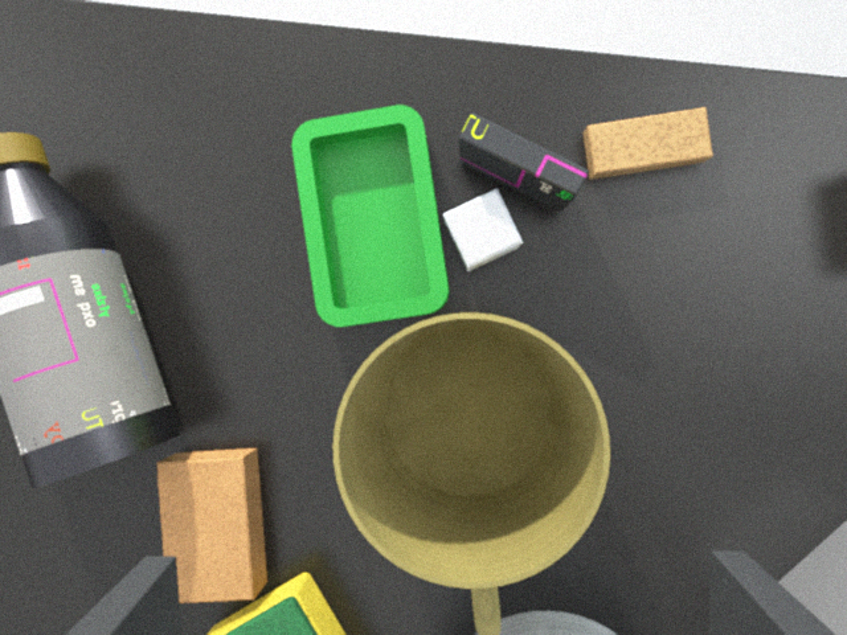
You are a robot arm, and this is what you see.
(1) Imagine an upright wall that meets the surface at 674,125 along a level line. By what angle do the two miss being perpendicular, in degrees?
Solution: 0
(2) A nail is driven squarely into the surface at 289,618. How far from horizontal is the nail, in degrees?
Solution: 90
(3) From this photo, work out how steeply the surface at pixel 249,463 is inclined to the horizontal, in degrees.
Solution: 89
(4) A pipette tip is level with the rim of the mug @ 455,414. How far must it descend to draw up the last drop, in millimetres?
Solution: 80
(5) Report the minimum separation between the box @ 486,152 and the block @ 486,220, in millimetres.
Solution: 8
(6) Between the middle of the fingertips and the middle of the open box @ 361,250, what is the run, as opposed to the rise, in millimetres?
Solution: 100
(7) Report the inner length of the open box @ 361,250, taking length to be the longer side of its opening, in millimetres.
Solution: 79
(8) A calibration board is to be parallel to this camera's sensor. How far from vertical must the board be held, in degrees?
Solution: 86
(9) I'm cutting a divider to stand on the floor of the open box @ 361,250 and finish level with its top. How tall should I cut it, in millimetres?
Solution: 14
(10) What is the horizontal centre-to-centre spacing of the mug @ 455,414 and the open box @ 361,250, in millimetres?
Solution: 103
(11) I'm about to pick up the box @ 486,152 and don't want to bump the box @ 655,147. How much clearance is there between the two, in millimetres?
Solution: 10
